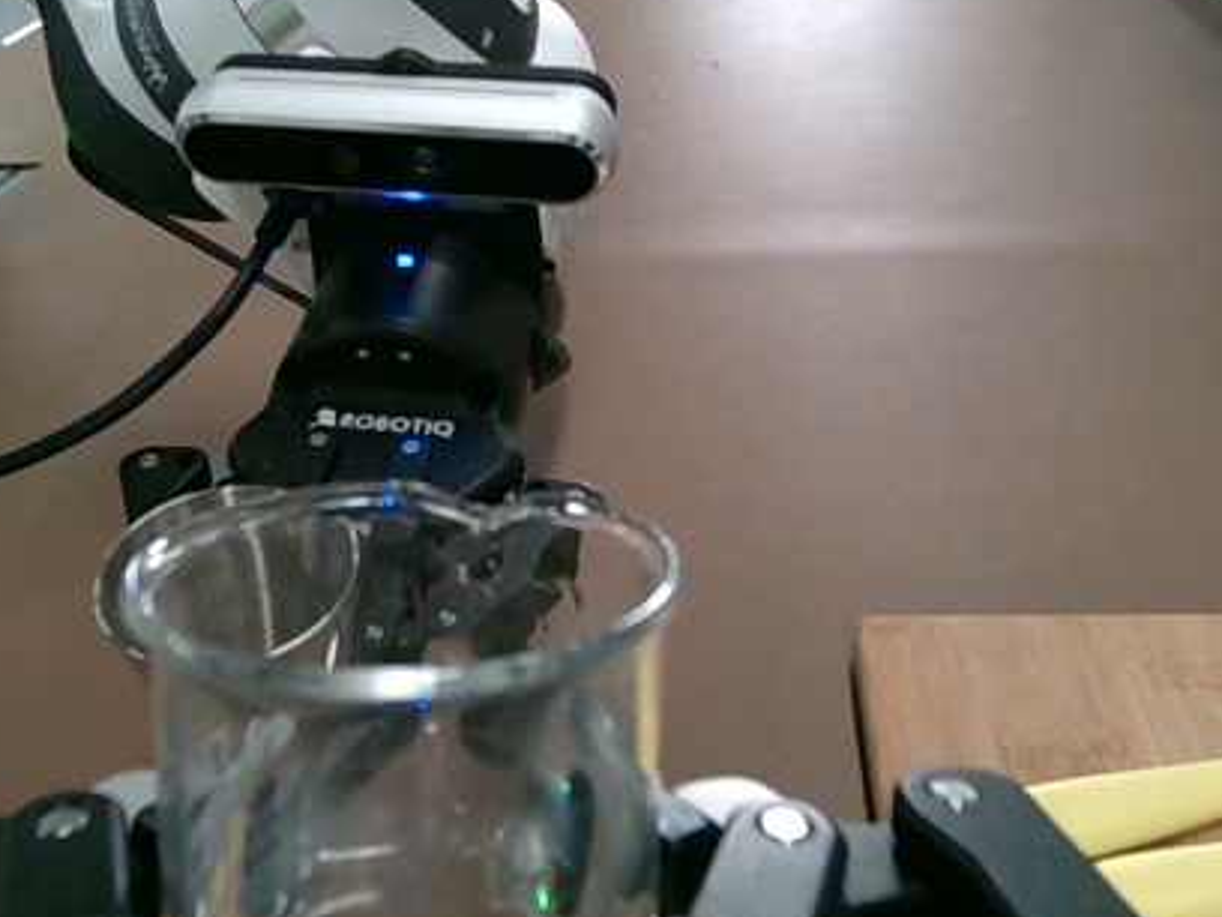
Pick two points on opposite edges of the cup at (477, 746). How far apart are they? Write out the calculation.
Real size: about 5.1 cm
Edge pixels: (157, 746), (654, 746)
Size in pixels = 654 - 157 = 497 px
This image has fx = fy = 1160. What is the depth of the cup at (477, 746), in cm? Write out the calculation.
Depth = focal length * real size / size in pixels = 1160 * 5.1 / 497 = 11.9 cm
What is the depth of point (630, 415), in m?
0.533
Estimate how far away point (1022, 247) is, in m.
0.617
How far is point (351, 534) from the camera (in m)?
0.155
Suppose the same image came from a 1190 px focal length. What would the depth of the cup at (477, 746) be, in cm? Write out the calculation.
Depth = focal length * real size / size in pixels = 1190 * 5.1 / 497 = 12.2 cm
